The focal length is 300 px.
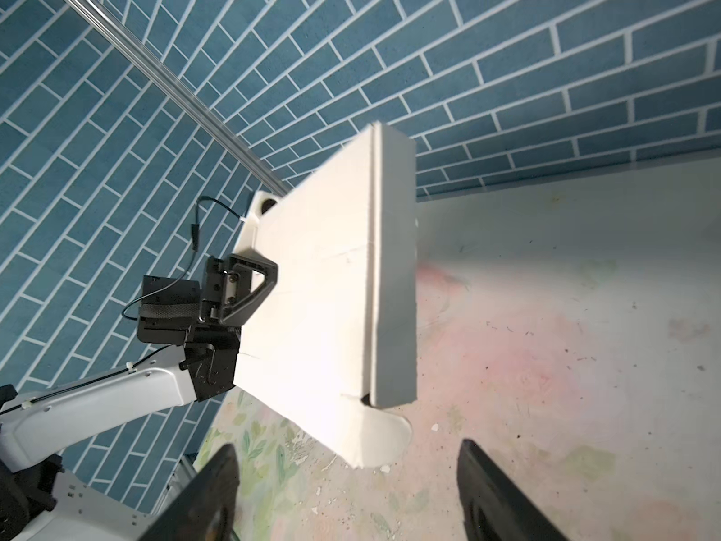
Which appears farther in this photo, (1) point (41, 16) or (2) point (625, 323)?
(1) point (41, 16)

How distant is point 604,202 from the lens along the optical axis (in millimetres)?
460

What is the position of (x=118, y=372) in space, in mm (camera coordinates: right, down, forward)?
(-288, 114, 341)

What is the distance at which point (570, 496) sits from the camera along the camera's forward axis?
1.052 ft

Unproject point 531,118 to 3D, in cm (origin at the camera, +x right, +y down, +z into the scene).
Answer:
(25.5, -21.4, 48.6)

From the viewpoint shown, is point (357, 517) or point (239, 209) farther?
point (239, 209)

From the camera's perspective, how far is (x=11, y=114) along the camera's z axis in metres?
0.53

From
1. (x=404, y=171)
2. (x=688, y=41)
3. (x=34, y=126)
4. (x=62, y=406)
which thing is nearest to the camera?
(x=404, y=171)

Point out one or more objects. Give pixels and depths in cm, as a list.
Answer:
- side wall [394, 281]: 15.2 cm
- box [314, 290]: 19.6 cm

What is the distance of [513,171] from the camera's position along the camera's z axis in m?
0.58

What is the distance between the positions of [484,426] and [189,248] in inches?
29.05

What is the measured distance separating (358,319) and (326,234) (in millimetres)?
63

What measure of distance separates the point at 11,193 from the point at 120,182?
171mm

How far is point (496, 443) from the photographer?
1.251ft

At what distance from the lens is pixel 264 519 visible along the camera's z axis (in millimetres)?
515

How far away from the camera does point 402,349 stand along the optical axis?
5.92 inches

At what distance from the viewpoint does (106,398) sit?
315 mm

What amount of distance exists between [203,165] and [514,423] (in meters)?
0.84
